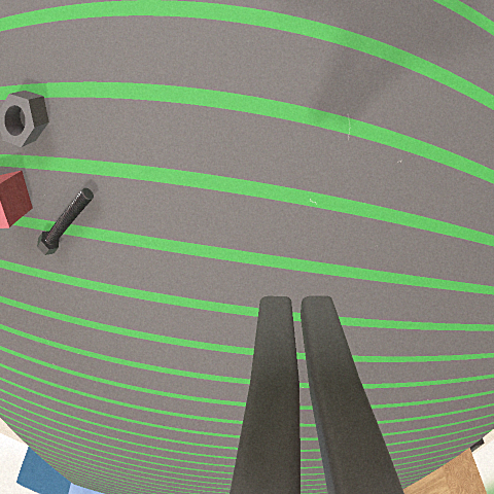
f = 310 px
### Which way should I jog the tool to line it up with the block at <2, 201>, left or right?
Left.

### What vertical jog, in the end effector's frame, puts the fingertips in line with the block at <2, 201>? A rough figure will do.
Up: 17 millimeters.

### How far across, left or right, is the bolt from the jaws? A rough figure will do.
Left: 166 millimeters.

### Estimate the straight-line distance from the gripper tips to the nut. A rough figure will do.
212 millimeters.

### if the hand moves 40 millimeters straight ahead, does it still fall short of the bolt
Yes.

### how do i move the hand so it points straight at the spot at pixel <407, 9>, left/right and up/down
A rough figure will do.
Right: 72 millimeters and up: 118 millimeters.

